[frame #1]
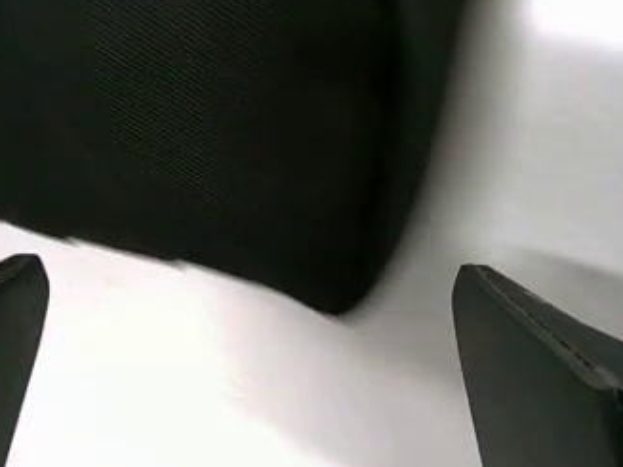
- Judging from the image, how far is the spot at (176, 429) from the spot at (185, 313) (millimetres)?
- About 50mm.
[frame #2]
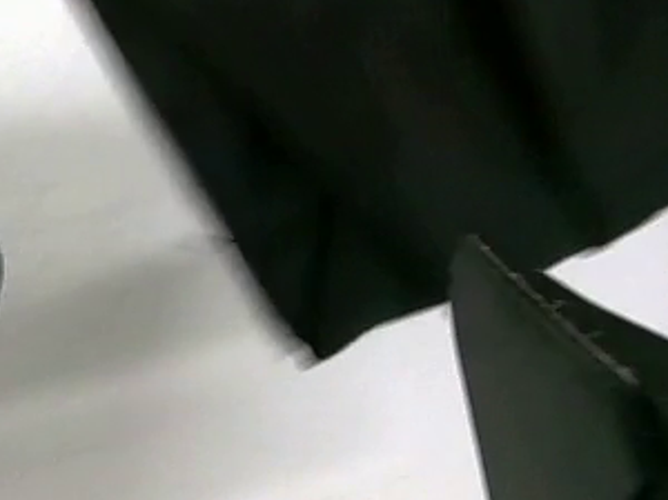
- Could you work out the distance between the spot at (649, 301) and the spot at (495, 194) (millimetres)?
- roughly 95mm
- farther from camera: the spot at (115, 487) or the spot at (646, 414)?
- My answer is the spot at (115, 487).
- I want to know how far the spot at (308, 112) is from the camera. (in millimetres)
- Around 226mm.
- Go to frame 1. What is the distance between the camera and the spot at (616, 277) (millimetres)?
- 181mm or so.
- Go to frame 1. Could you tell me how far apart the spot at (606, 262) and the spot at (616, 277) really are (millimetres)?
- Just about 4mm.
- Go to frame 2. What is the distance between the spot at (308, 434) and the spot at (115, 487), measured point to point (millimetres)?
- About 59mm.
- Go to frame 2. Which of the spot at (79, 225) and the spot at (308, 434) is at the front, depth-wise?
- The spot at (79, 225) is closer.
